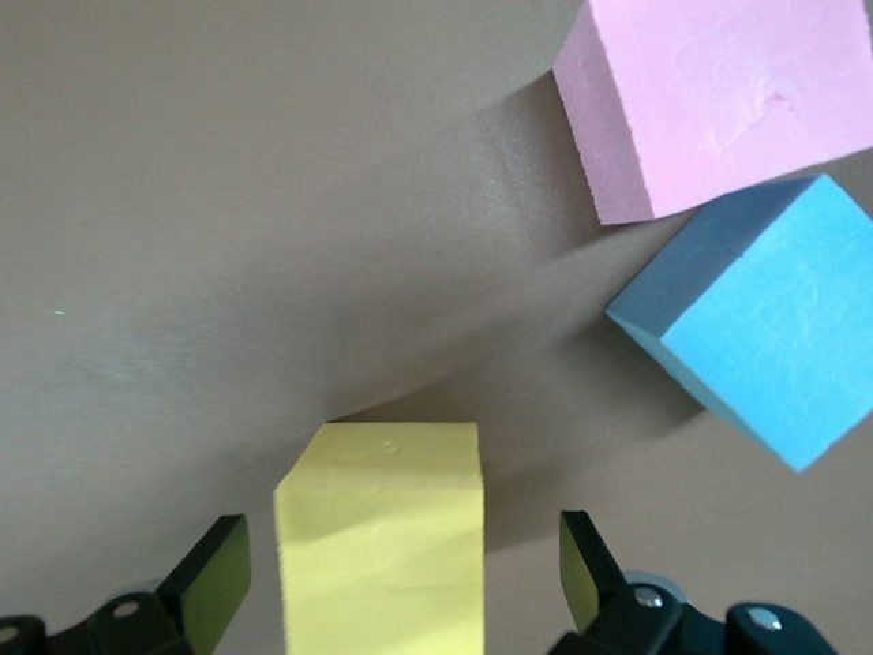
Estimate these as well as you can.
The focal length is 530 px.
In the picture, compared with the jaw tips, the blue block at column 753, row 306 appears higher.
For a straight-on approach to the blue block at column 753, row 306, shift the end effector 97 mm to the right and 68 mm up.
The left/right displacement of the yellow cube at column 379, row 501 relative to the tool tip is 7 mm to the left.
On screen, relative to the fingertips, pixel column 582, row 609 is lower.
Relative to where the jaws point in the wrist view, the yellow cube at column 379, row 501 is 11 mm up.
